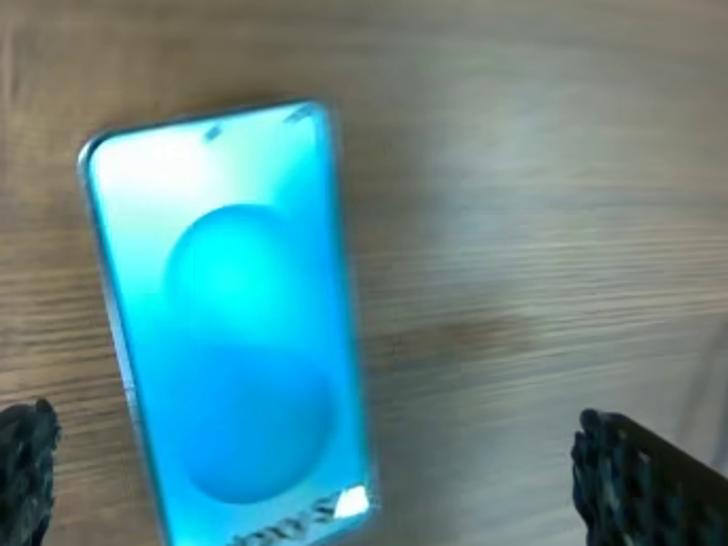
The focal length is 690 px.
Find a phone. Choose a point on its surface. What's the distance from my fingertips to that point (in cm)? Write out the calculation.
Where the fingertips would meet: pixel (319, 444), depth ~ 9.5 cm
Phone: pixel (213, 188), depth ~ 18.8 cm
Forward = object depth - fingertip depth = 18.8 - 9.5 = 9.3 cm
Right of the fingertips ~ -3.0 cm
Down from the fingertips ~ -3.7 cm
Distance = sqrt(forward**2 + right**2 + down**2) = sqrt(9.3**2 + (-3.0)**2 + (-3.7)**2) = 10.4 cm
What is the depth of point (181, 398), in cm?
19.4
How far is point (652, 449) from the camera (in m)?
0.084
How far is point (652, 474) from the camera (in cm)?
8.2
